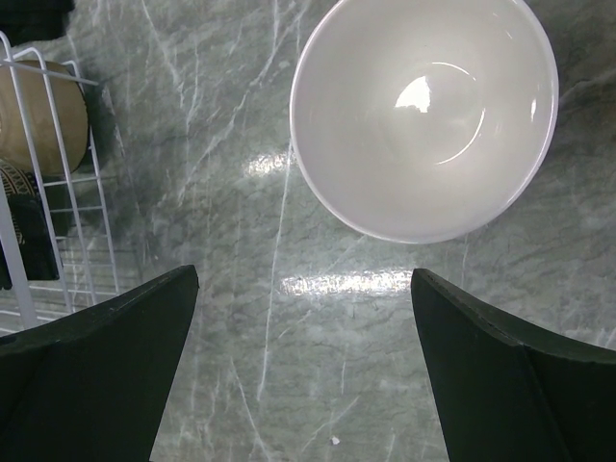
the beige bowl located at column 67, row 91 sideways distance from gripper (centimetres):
left 22.4
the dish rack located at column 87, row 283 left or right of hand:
left
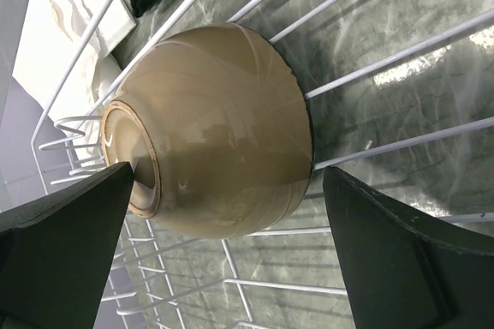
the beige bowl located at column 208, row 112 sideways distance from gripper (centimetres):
left 0.8
